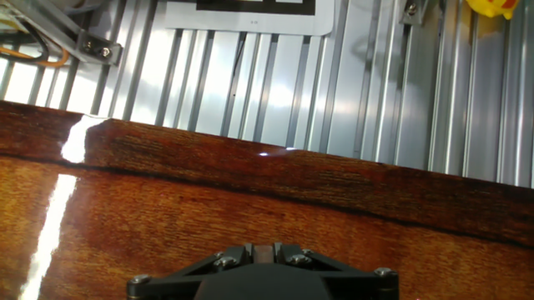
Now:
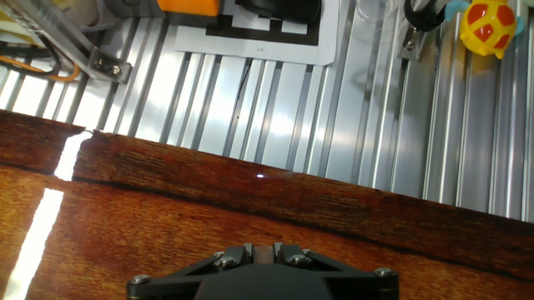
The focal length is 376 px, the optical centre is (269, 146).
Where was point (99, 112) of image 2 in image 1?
[92, 95]
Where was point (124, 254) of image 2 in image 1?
[127, 239]
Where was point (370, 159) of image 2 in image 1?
[373, 130]
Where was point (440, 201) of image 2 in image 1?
[447, 171]
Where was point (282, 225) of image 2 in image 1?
[284, 203]
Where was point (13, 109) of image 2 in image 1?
[5, 98]
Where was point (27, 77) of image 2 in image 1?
[16, 64]
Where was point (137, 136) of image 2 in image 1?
[132, 118]
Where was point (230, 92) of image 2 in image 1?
[225, 69]
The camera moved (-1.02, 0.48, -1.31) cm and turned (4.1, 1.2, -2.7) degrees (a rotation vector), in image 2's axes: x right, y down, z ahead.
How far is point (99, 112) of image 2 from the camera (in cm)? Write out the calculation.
Same point in image 1: (92, 95)
Lens distortion: small
With the camera's turn undone = (92, 95) rotated by (-4.1, -1.2, 2.7) degrees = (86, 113)
Shift in x = 86 − 99 = -13 px
Pixels from centre = 86 − 269 = -183 px
Depth = (focal length × move right − pixels from centre × move ahead) / shift = (376 × (-1.02) − (-183) × (-1.31)) / (-13) = (-383.52 − 239.73) / (-13) = -623.25 / (-13) = 47.9 cm
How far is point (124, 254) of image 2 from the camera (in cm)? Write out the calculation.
Same point in image 1: (127, 239)
Lens distortion: small
With the camera's turn undone = (127, 239) rotated by (-4.1, -1.2, 2.7) degrees = (110, 262)
Shift in x = 110 − 124 = -14 px
Pixels from centre = 110 − 269 = -159 px
Depth = (focal length × move right − pixels from centre × move ahead) / shift = (376 × (-1.02) − (-159) × (-1.31)) / (-14) = (-383.52 − 208.29) / (-14) = -591.81 / (-14) = 42.3 cm
